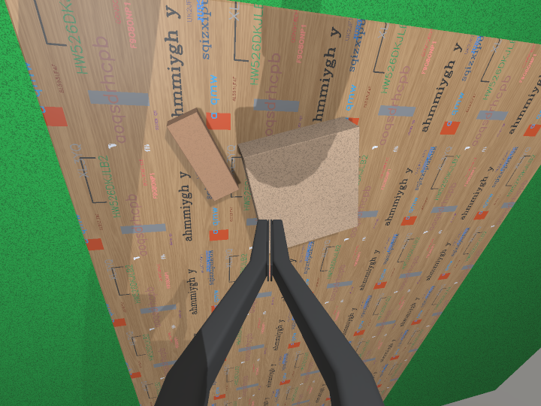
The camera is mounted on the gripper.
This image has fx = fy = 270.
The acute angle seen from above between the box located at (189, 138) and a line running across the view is 69 degrees.
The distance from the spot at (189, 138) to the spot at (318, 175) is 155 mm.
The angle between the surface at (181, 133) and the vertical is 90 degrees.
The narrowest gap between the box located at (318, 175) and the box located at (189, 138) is 13 mm.
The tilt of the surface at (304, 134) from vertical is 0 degrees.
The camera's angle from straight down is 35 degrees.
